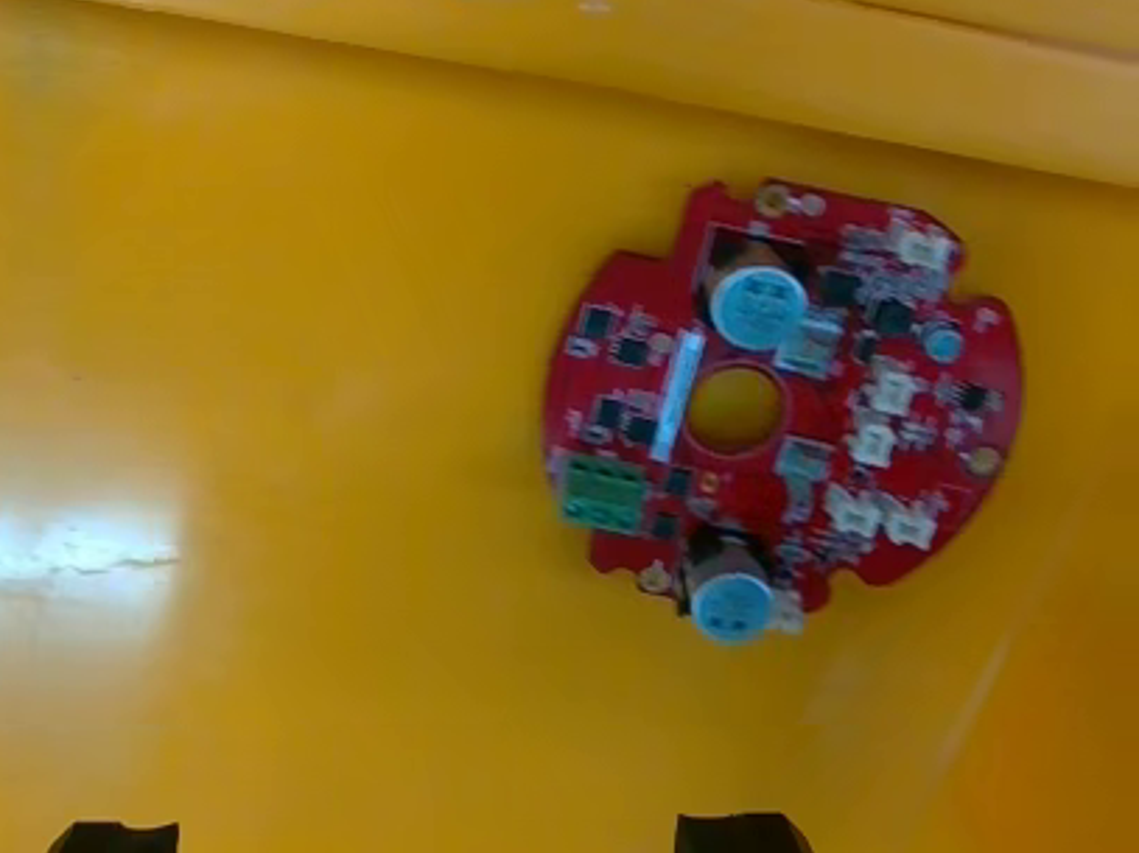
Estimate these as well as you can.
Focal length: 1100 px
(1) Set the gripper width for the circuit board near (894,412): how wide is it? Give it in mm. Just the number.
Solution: 81
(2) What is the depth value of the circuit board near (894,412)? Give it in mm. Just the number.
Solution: 207
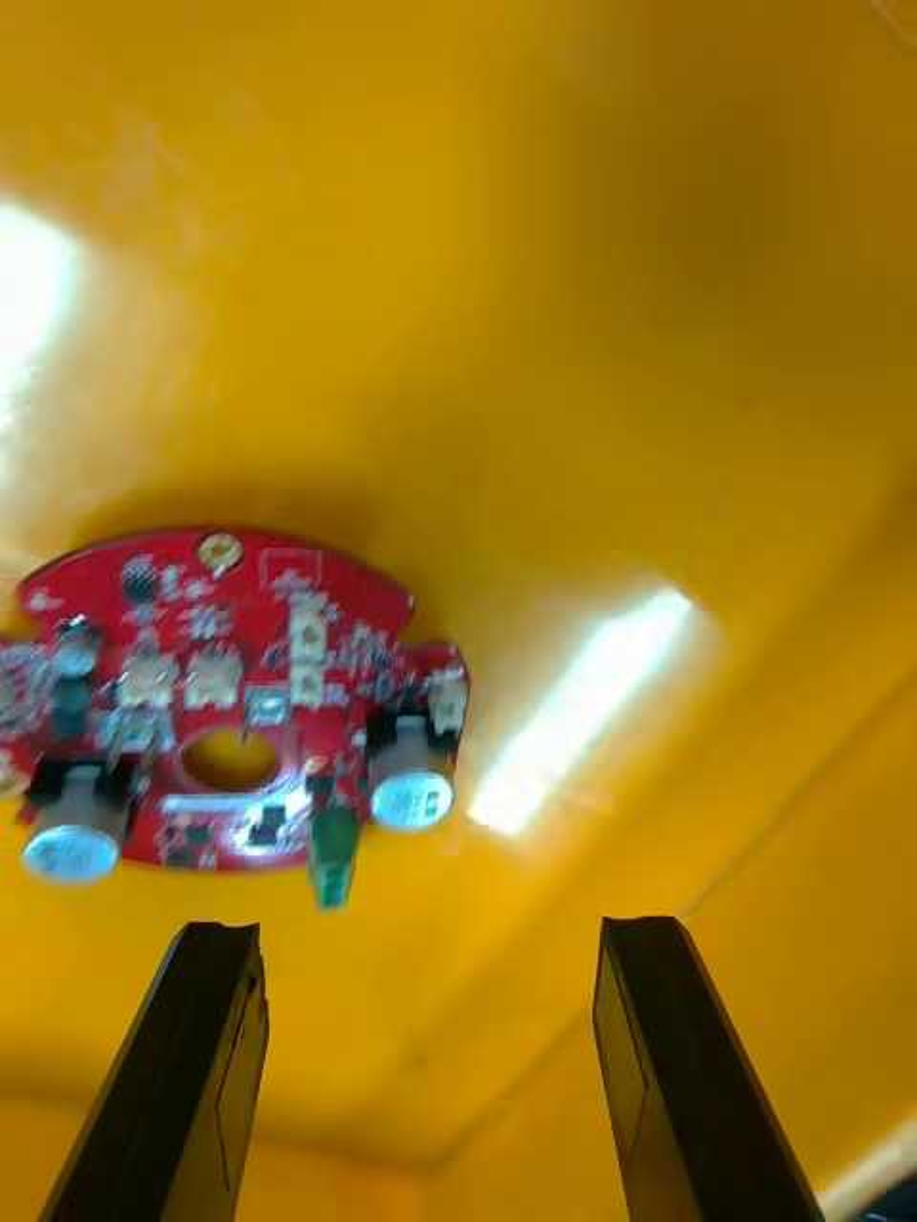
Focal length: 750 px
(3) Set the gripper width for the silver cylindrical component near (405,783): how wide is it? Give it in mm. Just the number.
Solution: 15
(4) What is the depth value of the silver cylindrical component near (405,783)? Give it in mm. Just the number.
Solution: 137
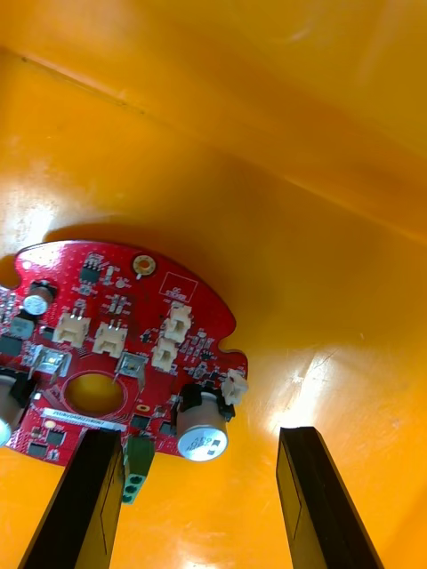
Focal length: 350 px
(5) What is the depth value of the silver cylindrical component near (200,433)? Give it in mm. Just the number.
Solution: 102
